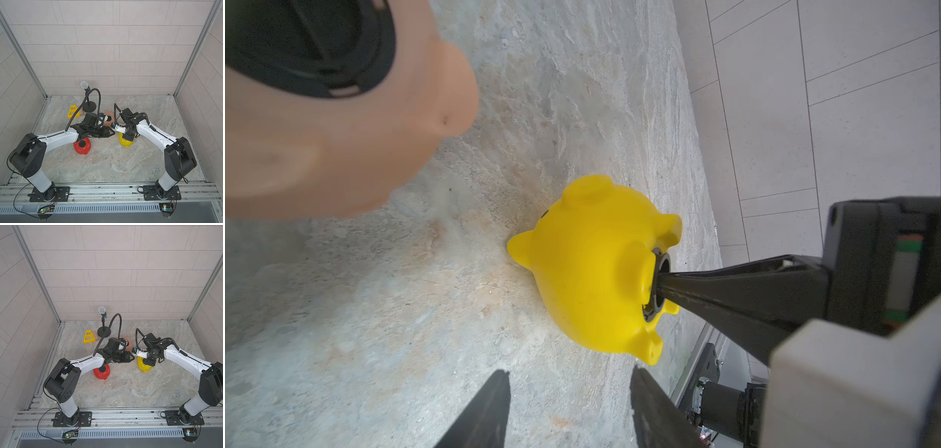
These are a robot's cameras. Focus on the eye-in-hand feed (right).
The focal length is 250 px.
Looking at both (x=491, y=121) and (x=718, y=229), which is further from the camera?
(x=718, y=229)

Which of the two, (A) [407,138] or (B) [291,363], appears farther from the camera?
(B) [291,363]

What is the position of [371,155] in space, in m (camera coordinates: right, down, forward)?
(-0.061, -0.023, 0.076)

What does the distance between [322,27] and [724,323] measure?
0.629ft

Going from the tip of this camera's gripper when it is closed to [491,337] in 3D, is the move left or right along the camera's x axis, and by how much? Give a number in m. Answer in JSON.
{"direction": "left", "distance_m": 0.058}

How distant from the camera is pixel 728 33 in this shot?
19.08 inches

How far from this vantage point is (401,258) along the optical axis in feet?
0.475

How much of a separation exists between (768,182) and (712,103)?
19.2 cm

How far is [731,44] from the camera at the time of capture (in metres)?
0.487

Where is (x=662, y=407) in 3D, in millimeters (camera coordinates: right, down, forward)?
(25, 45, 71)

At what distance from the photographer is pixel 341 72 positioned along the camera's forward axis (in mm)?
67

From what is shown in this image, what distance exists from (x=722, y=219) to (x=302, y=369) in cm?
69.0

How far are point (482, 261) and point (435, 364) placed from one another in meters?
0.065

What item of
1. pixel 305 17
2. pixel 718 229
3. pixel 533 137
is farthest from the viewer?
pixel 718 229

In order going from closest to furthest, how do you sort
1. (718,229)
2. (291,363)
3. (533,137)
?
(291,363), (533,137), (718,229)

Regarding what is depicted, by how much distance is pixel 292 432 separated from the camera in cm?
11.2

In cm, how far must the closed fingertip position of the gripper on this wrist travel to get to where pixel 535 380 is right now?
12.6

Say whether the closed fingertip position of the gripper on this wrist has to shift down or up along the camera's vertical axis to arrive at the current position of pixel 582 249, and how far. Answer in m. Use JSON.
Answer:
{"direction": "up", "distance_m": 0.042}

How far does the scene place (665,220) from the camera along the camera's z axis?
0.160 meters

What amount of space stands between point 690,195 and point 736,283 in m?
0.371

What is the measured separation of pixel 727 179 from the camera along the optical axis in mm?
565

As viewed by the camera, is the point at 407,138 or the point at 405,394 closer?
the point at 407,138

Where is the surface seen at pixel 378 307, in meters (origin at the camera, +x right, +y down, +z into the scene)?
(-0.105, 0.036, 0.136)

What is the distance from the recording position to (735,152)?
0.539m

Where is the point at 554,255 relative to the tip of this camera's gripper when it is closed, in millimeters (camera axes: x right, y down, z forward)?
(-12, -39, 62)

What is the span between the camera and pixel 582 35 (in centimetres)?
27.4

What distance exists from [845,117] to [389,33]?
25.66 inches
